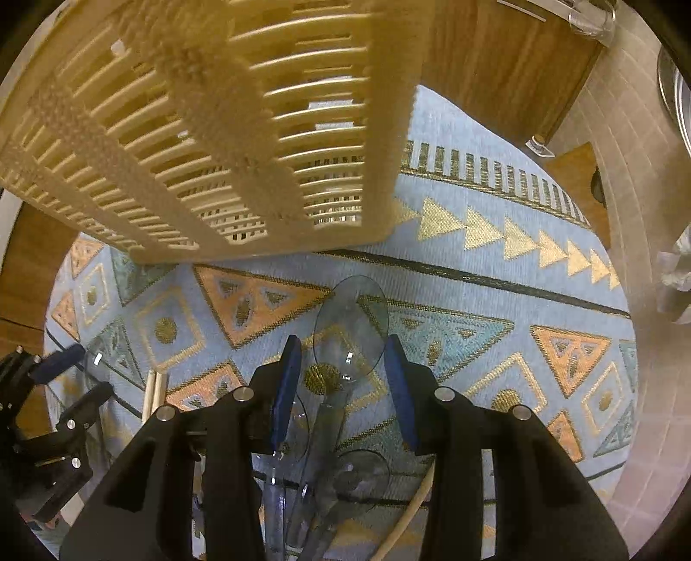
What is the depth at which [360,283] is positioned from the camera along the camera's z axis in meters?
0.127

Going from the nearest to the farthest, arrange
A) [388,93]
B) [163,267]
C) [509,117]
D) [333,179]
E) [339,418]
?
[388,93] → [333,179] → [339,418] → [163,267] → [509,117]

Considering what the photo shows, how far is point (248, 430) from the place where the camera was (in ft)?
0.206

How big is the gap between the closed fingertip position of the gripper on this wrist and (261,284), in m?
0.056

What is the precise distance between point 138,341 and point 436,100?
0.265m

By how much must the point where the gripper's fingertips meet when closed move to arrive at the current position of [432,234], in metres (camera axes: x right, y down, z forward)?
(0.044, -0.061, 0.002)

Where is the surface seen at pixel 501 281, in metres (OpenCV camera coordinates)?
(0.082, 0.000, 0.123)

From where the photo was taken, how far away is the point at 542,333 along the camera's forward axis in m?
0.115

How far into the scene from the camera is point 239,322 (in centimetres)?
12.5

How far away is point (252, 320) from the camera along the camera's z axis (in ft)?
0.411

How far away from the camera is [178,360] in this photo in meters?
0.121

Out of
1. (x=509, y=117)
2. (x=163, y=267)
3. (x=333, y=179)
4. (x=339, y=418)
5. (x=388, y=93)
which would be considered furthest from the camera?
(x=509, y=117)

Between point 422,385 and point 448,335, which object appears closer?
point 422,385

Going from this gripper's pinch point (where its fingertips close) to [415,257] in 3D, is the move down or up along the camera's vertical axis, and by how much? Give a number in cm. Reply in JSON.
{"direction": "up", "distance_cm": 4.8}

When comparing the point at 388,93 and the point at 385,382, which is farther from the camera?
the point at 385,382

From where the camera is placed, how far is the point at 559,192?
0.134 metres

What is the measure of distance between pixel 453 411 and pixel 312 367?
0.070 meters

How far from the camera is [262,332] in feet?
0.405

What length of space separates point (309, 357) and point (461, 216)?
0.108 m

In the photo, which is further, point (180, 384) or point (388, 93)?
point (180, 384)

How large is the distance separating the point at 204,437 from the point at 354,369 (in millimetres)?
73

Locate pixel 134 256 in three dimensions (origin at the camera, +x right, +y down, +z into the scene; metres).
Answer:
(-0.123, -0.015, 0.119)

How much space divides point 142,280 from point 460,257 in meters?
0.189

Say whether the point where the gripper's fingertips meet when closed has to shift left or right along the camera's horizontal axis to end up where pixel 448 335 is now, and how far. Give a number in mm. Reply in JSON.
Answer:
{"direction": "right", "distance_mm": 48}

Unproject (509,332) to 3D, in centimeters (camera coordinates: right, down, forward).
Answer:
(8.5, 2.6, 11.6)

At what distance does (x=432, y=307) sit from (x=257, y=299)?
0.283 feet

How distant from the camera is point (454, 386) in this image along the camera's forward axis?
11.3 centimetres
